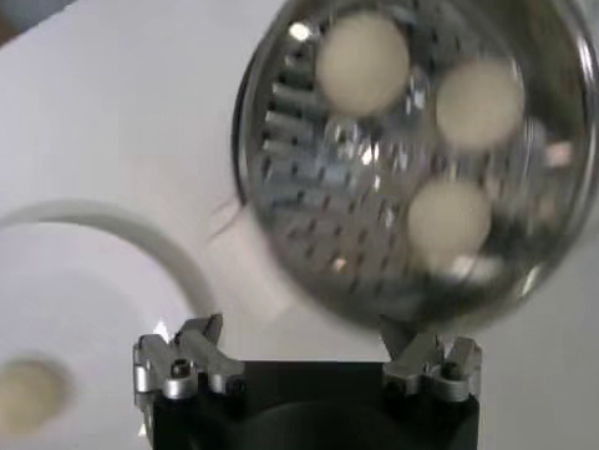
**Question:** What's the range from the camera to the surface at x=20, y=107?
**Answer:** 0.421m, roughly.

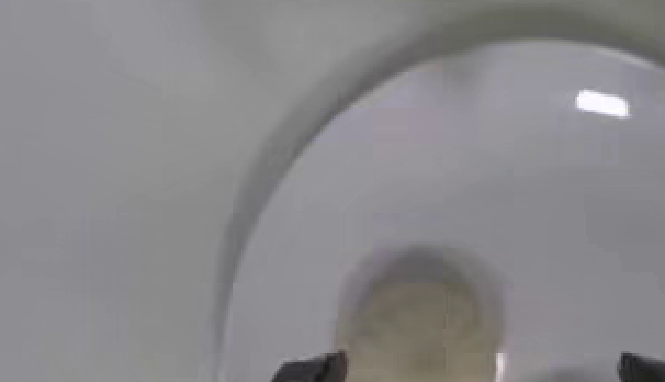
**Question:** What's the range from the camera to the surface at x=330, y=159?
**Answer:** 0.355m, roughly.

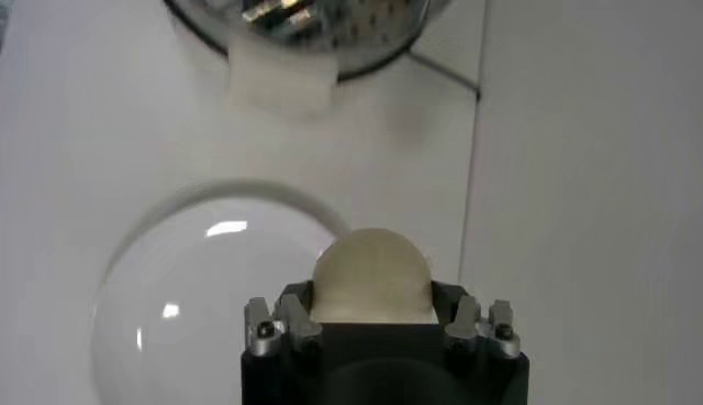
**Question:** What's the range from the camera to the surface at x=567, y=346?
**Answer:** 0.370m, roughly.

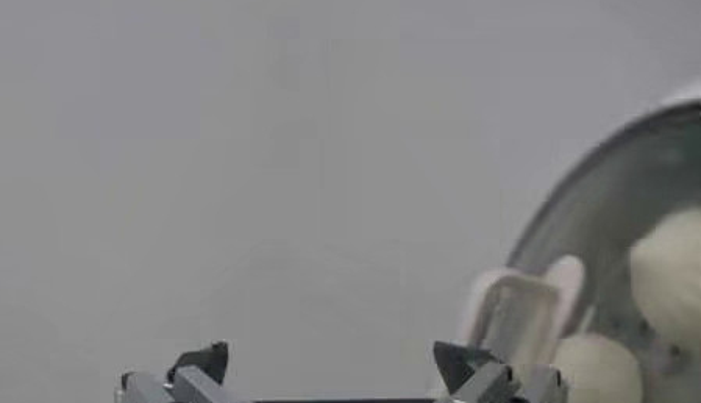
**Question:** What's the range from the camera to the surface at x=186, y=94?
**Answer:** 0.575m, roughly.

